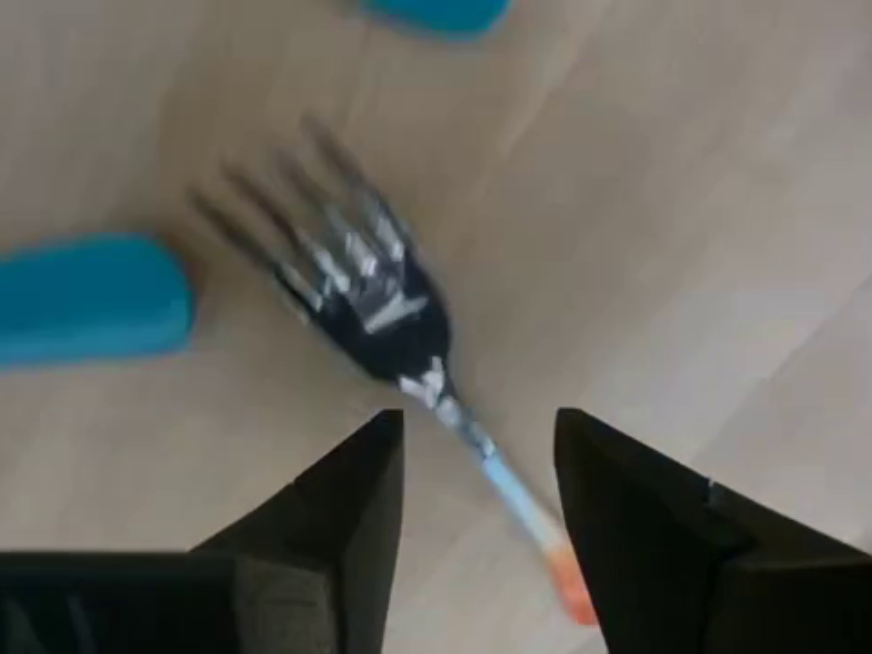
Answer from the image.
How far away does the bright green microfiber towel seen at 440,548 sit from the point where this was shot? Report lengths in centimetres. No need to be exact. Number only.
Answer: no bright green microfiber towel visible
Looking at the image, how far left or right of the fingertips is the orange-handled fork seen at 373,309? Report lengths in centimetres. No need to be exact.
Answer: left: 2
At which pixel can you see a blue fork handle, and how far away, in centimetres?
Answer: 9,309, 8 cm
